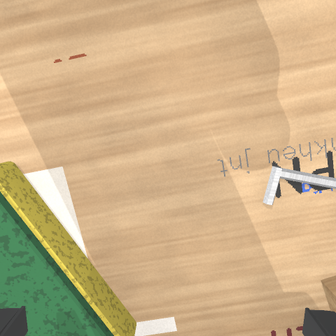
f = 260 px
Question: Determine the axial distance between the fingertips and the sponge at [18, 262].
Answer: 21 mm

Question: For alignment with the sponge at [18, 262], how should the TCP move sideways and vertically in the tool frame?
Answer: Left: 60 mm, up: 8 mm

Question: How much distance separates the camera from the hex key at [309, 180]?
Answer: 119 mm

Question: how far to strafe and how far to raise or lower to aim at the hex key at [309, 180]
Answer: Right: 66 mm, up: 38 mm

